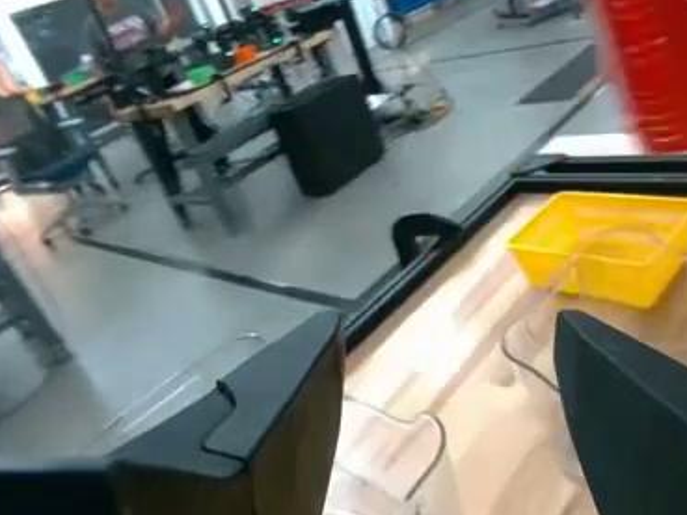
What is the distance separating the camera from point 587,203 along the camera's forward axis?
626 mm

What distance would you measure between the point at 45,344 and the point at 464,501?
3.116m

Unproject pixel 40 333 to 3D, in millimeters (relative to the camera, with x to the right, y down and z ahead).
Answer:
(-1472, 370, 3113)

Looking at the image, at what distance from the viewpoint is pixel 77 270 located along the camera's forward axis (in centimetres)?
433.5

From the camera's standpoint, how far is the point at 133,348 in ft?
9.754

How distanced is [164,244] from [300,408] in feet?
13.932

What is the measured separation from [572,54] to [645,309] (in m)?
4.747

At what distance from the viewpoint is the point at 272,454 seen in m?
0.065

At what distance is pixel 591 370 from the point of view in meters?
0.087

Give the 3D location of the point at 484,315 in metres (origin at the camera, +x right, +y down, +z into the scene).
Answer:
(0.145, 0.059, 0.605)

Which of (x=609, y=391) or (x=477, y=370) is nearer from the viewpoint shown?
(x=609, y=391)

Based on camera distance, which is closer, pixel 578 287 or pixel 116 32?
pixel 578 287

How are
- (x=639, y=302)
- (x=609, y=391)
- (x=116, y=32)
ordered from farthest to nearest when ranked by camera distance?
(x=116, y=32) → (x=639, y=302) → (x=609, y=391)

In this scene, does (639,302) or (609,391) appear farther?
(639,302)

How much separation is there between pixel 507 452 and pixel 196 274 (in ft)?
10.609

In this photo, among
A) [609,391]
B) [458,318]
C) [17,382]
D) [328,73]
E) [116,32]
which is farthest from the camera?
[328,73]

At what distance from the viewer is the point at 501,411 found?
48.3cm

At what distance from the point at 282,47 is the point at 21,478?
4.109m

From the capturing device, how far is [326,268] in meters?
2.971

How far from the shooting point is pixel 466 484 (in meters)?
0.435

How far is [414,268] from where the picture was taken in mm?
713

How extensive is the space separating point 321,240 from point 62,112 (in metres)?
2.100

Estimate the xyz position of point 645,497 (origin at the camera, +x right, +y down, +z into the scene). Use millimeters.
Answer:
(38, 30, 74)
